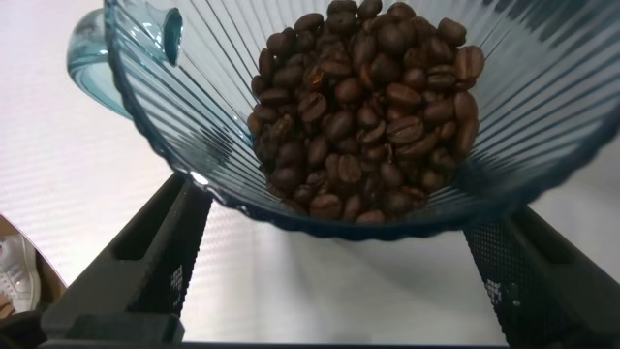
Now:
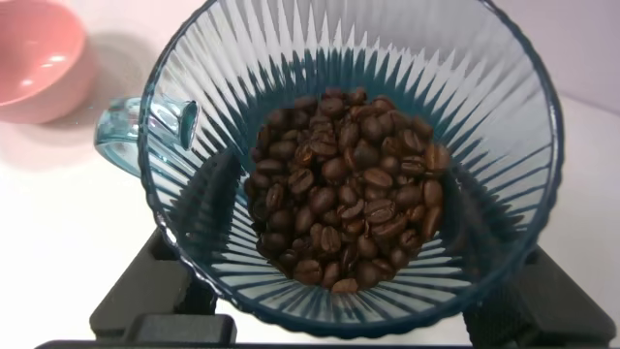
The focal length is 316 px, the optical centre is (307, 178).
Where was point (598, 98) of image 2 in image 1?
out of view
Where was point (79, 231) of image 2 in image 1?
out of view
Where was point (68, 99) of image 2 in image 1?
out of view
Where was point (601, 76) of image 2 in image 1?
out of view
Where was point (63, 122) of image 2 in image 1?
out of view
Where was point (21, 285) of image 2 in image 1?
[28, 40]
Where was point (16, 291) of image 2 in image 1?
[21, 47]
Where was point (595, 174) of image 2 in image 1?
out of view
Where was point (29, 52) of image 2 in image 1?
out of view
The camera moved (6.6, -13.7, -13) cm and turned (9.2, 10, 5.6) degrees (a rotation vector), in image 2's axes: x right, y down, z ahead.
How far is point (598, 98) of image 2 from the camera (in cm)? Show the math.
Match in image 1: out of view, so can't triangulate
Depth ~ 40.2 cm
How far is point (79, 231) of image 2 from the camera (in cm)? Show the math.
Match in image 1: out of view, so can't triangulate
Depth ~ 31.7 cm
